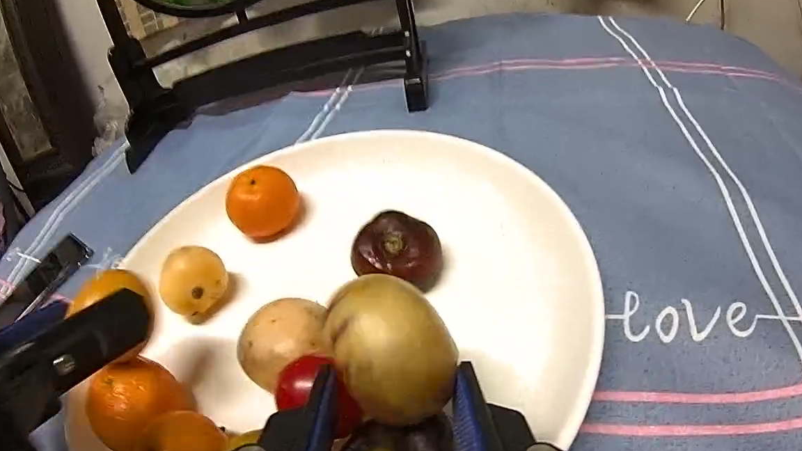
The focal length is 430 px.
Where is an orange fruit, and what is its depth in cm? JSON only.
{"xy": [262, 197], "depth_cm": 23.2}
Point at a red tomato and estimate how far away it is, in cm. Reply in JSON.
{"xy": [297, 376], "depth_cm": 13.2}
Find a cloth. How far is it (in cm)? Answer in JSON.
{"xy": [765, 257], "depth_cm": 15.7}
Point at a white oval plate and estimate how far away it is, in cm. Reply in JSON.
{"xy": [517, 294], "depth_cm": 17.7}
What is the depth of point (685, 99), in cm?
26.3
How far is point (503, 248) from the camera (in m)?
0.195
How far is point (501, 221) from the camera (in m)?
0.203
